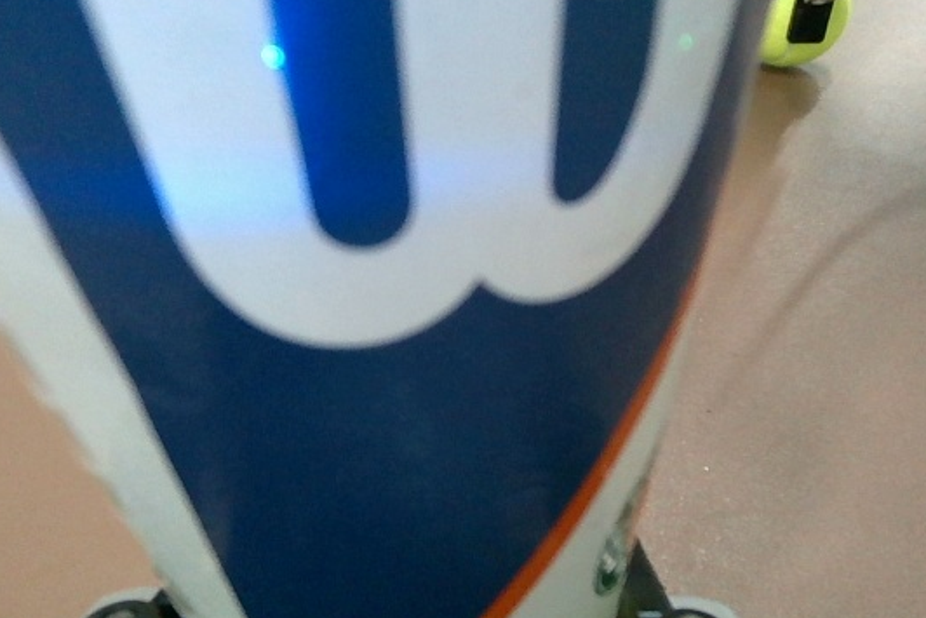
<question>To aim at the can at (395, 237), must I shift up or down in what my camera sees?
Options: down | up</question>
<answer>up</answer>
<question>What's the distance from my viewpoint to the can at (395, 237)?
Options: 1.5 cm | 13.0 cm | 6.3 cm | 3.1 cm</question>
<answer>6.3 cm</answer>
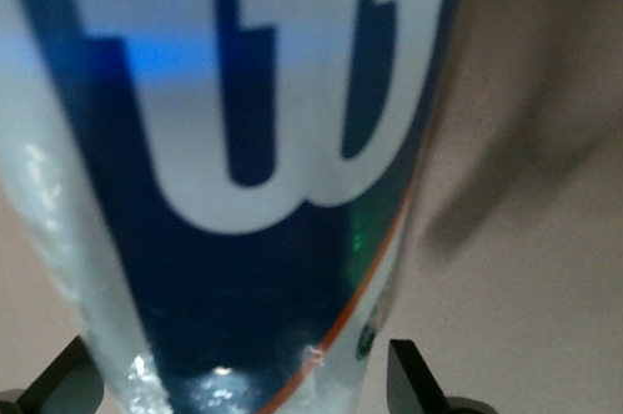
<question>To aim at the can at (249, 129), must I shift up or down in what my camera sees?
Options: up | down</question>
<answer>up</answer>
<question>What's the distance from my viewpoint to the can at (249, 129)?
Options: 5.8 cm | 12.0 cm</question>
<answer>12.0 cm</answer>
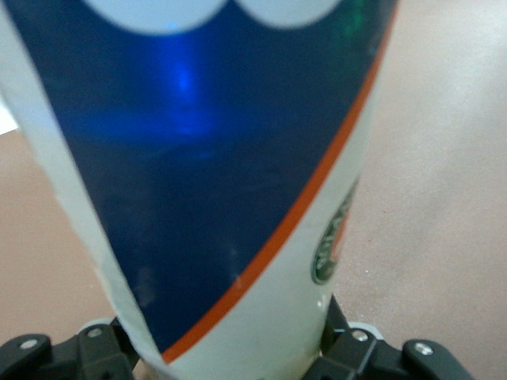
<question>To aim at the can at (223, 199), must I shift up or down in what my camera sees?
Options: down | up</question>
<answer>up</answer>
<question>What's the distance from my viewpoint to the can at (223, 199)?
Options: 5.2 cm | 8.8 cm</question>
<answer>8.8 cm</answer>
